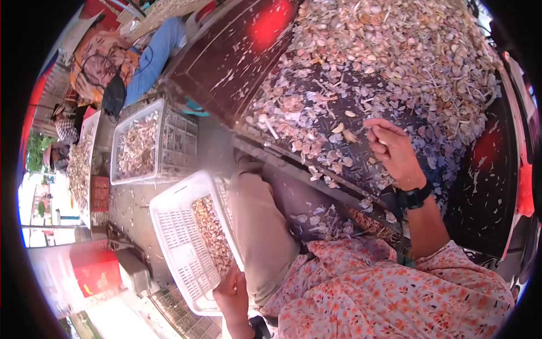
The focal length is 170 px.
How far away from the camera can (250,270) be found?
0.362 m

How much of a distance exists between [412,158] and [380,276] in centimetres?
20.2

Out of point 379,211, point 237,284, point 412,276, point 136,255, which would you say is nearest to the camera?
point 412,276

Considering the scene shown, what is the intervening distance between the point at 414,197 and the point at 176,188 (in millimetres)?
733

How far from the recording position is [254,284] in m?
0.354

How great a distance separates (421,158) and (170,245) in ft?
3.094

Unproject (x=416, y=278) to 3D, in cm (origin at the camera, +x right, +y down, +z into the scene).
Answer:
(19.8, 14.7, 16.5)

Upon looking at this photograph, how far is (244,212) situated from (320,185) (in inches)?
6.95

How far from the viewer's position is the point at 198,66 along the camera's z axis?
21.2 cm

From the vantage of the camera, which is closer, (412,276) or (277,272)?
(412,276)

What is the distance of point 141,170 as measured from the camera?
0.639 metres

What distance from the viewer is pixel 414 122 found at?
1.141 feet

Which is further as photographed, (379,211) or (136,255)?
(136,255)

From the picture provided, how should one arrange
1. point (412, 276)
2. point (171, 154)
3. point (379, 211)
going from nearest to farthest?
point (412, 276), point (379, 211), point (171, 154)

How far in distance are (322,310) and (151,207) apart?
28.81 inches

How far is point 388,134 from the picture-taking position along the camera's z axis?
0.812 ft

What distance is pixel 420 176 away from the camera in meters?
0.230

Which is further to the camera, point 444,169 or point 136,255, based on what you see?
point 136,255

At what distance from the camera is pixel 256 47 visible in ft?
0.978

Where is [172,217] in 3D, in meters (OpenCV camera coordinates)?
(-0.515, 0.182, 0.678)

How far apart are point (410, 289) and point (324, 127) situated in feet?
1.195

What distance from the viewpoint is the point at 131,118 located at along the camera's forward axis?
2.298ft

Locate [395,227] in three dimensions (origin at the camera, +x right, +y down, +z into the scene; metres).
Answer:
(0.275, 0.120, 0.347)
